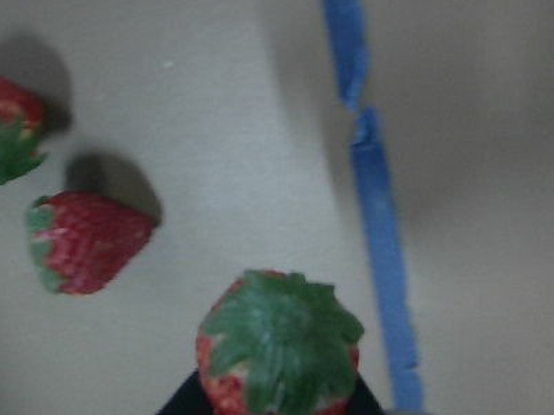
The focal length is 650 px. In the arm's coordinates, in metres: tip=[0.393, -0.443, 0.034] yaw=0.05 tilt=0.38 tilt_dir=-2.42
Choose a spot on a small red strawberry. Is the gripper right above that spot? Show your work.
Small red strawberry: pixel (85, 236)
Where the gripper would land: (270, 386)
Gap right in the picture ≈ -0.059 m
Gap up in the picture ≈ 0.025 m
Picture right, in the arm's axes = (cos(yaw), sin(yaw)) = (cos(0.05), sin(0.05)) = (0.999, 0.050)
Picture up, in the arm's axes = (-sin(yaw), cos(yaw)) = (-0.050, 0.999)
Move = gap right × picture right + gap up × picture up = -0.059 × (0.999, 0.050) + 0.025 × (-0.050, 0.999) = (-0.060, 0.022) m
Goal = tip + move = (0.393, -0.443) + (-0.060, 0.022) = (0.333, -0.421) m
Length of the move = √((-0.060)² + 0.022²) = 0.064 m
Lined up (within 0.02 m)? 0.064 ≥ 0.02, so no
